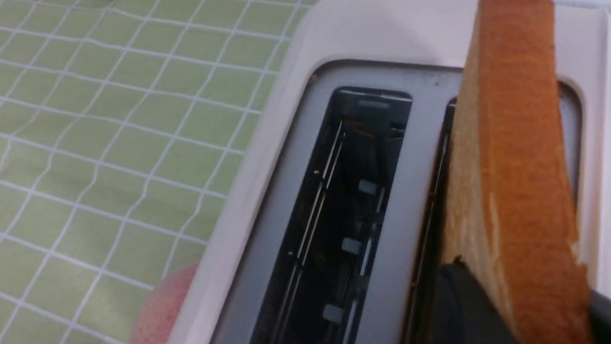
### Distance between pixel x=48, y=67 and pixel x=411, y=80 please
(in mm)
Around 435 mm, point to point.

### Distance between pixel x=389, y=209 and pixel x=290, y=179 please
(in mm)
Around 35 mm, point to point.

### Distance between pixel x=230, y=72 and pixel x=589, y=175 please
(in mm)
Around 329 mm, point to point.

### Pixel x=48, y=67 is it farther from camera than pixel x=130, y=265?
Yes.

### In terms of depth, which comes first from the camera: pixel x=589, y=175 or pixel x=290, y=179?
Pixel x=589, y=175.

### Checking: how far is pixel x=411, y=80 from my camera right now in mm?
Somewhere near 174 mm.

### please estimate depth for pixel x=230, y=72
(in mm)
About 425 mm from the camera.

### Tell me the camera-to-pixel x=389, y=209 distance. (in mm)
Pixel x=389, y=209 sits about 155 mm away.

